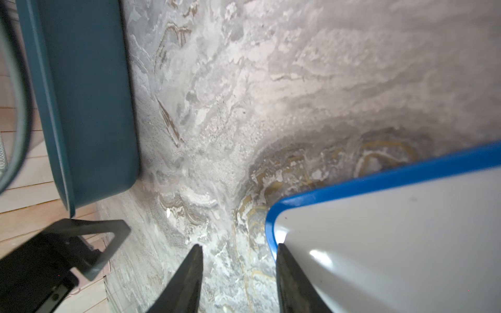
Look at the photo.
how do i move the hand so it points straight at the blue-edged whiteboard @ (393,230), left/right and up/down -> 0.059 m to the right and 0.033 m up, roughly.
